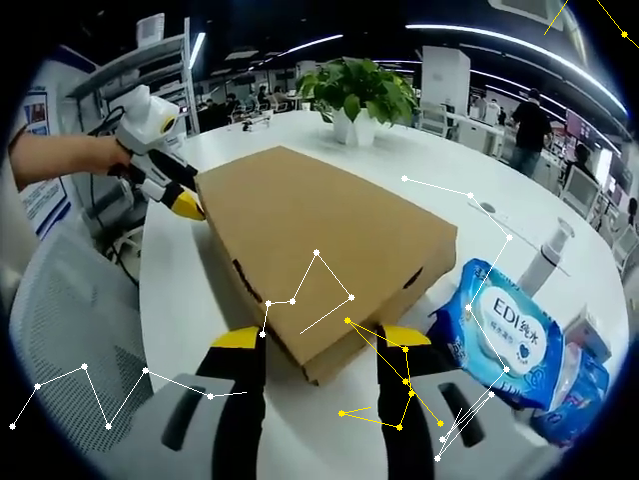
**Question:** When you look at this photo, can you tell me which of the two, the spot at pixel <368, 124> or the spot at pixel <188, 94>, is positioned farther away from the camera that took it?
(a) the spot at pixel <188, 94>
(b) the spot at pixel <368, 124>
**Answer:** (a) the spot at pixel <188, 94>

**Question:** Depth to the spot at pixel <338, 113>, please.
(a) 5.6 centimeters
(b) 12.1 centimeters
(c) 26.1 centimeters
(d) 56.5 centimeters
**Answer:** (d) 56.5 centimeters

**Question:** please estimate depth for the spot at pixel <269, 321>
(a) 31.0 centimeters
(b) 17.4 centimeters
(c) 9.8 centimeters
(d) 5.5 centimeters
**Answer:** (c) 9.8 centimeters

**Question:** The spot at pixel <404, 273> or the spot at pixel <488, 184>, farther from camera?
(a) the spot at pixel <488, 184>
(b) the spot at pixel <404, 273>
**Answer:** (a) the spot at pixel <488, 184>

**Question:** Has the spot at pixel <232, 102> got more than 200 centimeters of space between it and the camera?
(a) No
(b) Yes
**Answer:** (b) Yes

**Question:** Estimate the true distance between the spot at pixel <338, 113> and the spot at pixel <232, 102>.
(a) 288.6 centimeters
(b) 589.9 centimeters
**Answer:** (b) 589.9 centimeters

